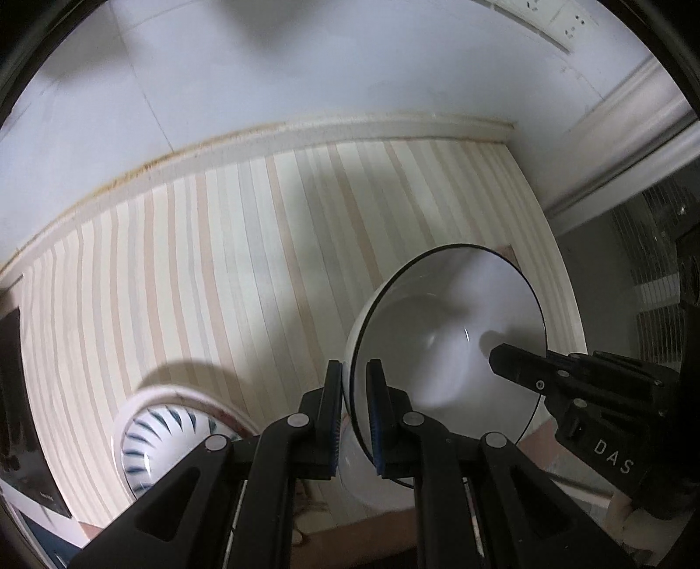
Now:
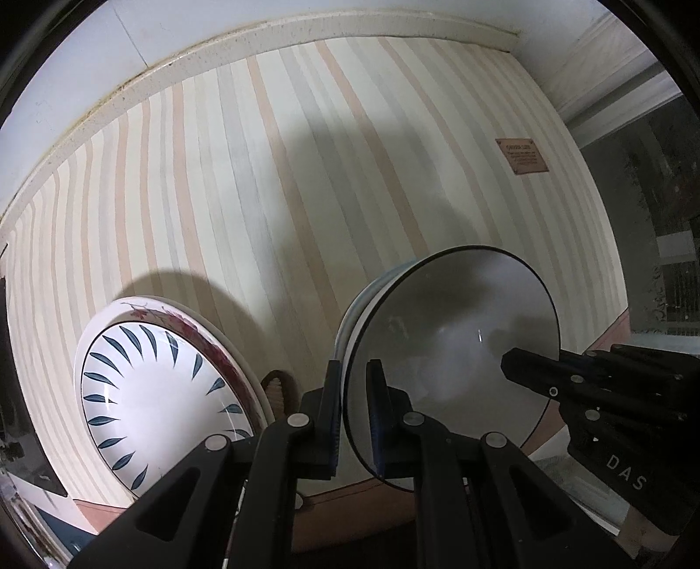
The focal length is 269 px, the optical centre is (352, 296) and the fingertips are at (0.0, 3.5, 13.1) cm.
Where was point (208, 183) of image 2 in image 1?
[235, 291]
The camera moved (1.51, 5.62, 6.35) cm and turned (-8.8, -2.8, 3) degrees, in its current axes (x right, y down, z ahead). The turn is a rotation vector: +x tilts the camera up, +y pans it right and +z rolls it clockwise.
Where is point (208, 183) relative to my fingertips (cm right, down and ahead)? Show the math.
Match in image 1: (235, 291)
Lens distortion: too large to triangulate
Estimated depth ≈ 19.2 cm
Right of the camera ≈ -12.4 cm
Down from the camera ≈ -9.8 cm
Offset = (right, down, depth) − fingertips = (-12.4, -9.8, 19.2) − (0.0, 3.5, 13.1) = (-12.4, -13.3, 6.1) cm
If I closed now, would that point be between the fingertips? no
